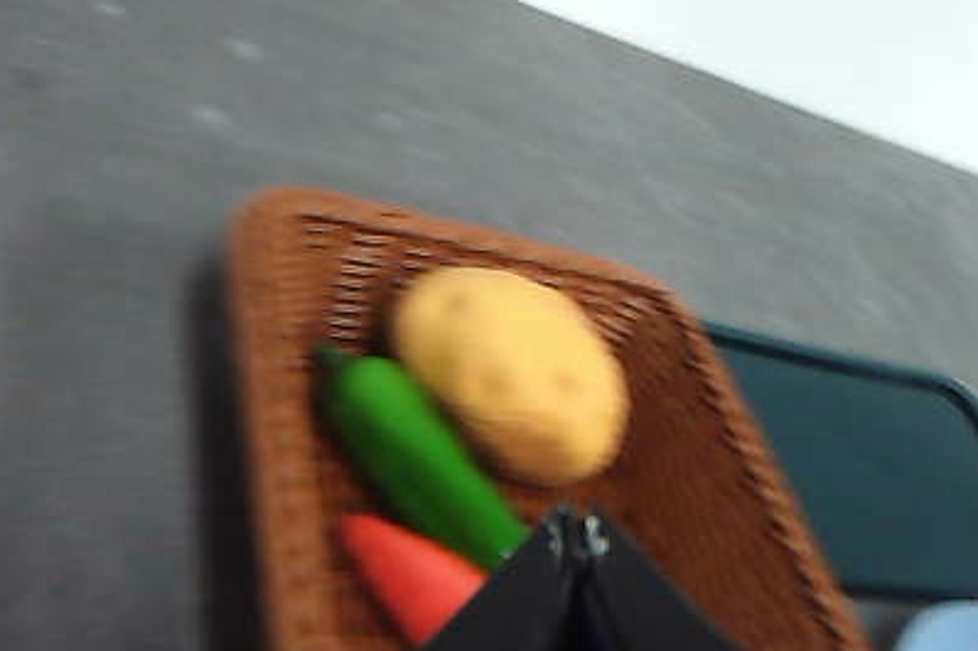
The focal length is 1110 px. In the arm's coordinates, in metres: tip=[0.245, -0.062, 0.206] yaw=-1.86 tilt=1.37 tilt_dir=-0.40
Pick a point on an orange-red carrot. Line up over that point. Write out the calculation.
Orange-red carrot: pixel (414, 578)
Going straight down, the gripper lands: below the image
Gap right in the image ≈ 0.029 m
Gap up in the image ≈ 0.149 m
Image right, in the arm's axes = (cos(yaw), sin(yaw)) = (cos(-1.86), sin(-1.86)) = (-0.285, -0.958)
Image up, in the arm's axes = (-sin(yaw), cos(yaw)) = (0.958, -0.285)
Move = gap right · image right + gap up · image up = 0.029 · (-0.285, -0.958) + 0.149 · (0.958, -0.285) = (0.134, -0.070) m
Target = tip + move = (0.245, -0.062) + (0.134, -0.070) = (0.379, -0.132) m
Length of the move = √(0.134² + (-0.070)²) = 0.151 m
Already lined up (within 0.02 m)? 0.151 ≥ 0.02, so no
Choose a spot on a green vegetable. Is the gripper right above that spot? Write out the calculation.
Green vegetable: pixel (416, 453)
Going straight down, the gripper lands: below the image
Gap right in the image ≈ 0.021 m
Gap up in the image ≈ 0.194 m
Image right, in the arm's axes = (cos(yaw), sin(yaw)) = (cos(-1.86), sin(-1.86)) = (-0.285, -0.958)
Image up, in the arm's axes = (-sin(yaw), cos(yaw)) = (0.958, -0.285)
Move = gap right · image right + gap up · image up = 0.021 · (-0.285, -0.958) + 0.194 · (0.958, -0.285) = (0.180, -0.075) m
Target = tip + move = (0.245, -0.062) + (0.180, -0.075) = (0.425, -0.137) m
Length of the move = √(0.180² + (-0.075)²) = 0.195 m
Lined up (within 0.02 m)? 0.195 ≥ 0.02, so no
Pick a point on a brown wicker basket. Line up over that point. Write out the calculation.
Brown wicker basket: pixel (276, 470)
Going straight down, the gripper lands: below the image
Gap right in the image ≈ -0.023 m
Gap up in the image ≈ 0.137 m
Image right, in the arm's axes = (cos(yaw), sin(yaw)) = (cos(-1.86), sin(-1.86)) = (-0.285, -0.958)
Image up, in the arm's axes = (-sin(yaw), cos(yaw)) = (0.958, -0.285)
Move = gap right · image right + gap up · image up = -0.023 · (-0.285, -0.958) + 0.137 · (0.958, -0.285) = (0.138, -0.017) m
Target = tip + move = (0.245, -0.062) + (0.138, -0.017) = (0.383, -0.079) m
Length of the move = √(0.138² + (-0.017)²) = 0.139 m
Already lined up (within 0.02 m)? 0.139 ≥ 0.02, so no
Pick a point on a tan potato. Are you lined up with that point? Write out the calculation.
Tan potato: pixel (512, 374)
Going straight down, the gripper lands: below the image
Gap right in the image ≈ 0.042 m
Gap up in the image ≈ 0.222 m
Image right, in the arm's axes = (cos(yaw), sin(yaw)) = (cos(-1.86), sin(-1.86)) = (-0.285, -0.958)
Image up, in the arm's axes = (-sin(yaw), cos(yaw)) = (0.958, -0.285)
Move = gap right · image right + gap up · image up = 0.042 · (-0.285, -0.958) + 0.222 · (0.958, -0.285) = (0.201, -0.104) m
Target = tip + move = (0.245, -0.062) + (0.201, -0.104) = (0.446, -0.166) m
Length of the move = √(0.201² + (-0.104)²) = 0.226 m
Lined up (within 0.02 m)? 0.226 ≥ 0.02, so no
